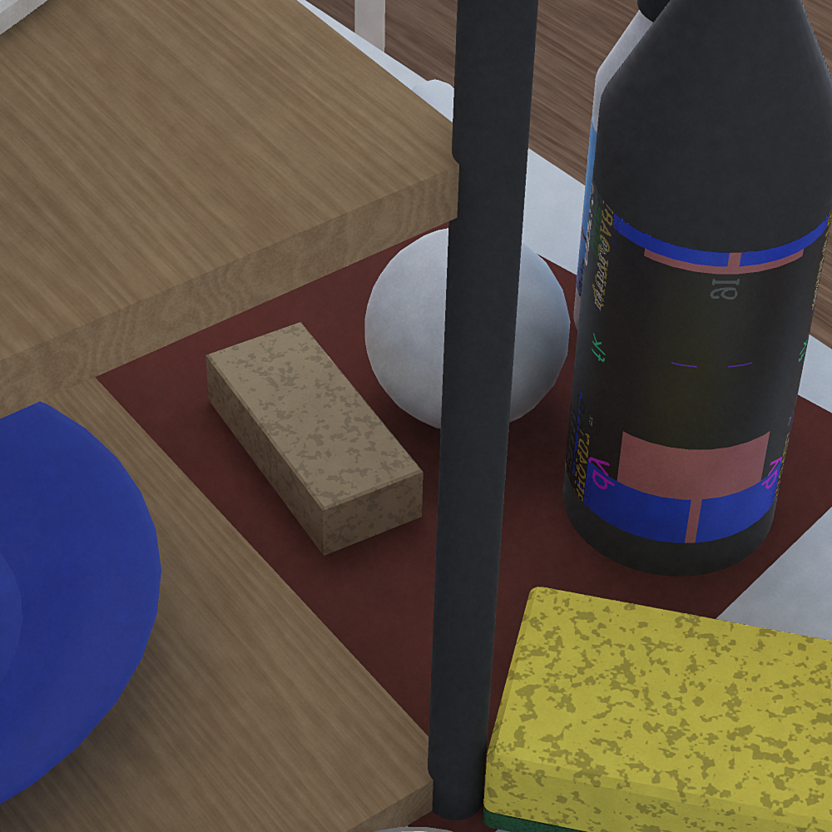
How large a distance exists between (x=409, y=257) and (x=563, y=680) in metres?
0.157

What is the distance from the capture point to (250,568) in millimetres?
632

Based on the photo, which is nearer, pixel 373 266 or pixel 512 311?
pixel 512 311

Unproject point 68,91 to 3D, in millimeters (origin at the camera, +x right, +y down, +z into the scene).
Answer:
(-74, -70, 452)

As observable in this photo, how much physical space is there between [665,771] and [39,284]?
239 mm

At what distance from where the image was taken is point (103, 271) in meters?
0.407

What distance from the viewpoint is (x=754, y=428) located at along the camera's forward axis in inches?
24.22

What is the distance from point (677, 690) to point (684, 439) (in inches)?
3.01

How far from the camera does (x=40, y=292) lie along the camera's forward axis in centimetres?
40.2

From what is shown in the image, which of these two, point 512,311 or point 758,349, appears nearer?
point 512,311

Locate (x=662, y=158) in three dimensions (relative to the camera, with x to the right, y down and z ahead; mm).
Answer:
(65, -68, 554)

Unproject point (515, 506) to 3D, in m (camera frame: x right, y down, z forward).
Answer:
(0.032, 0.029, 0.673)

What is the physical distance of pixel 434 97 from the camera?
2.677ft

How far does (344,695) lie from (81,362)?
0.722ft

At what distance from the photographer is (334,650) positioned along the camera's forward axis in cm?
60.9

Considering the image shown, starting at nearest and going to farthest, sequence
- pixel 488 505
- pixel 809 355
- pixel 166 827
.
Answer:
pixel 488 505, pixel 166 827, pixel 809 355

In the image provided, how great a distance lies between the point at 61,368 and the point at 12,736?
0.653ft

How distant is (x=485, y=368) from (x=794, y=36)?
0.142 metres

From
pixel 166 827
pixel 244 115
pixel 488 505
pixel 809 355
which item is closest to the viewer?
pixel 244 115

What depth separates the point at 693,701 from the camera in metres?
0.576

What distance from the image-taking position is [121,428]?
0.676 meters

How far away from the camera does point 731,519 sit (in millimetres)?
639
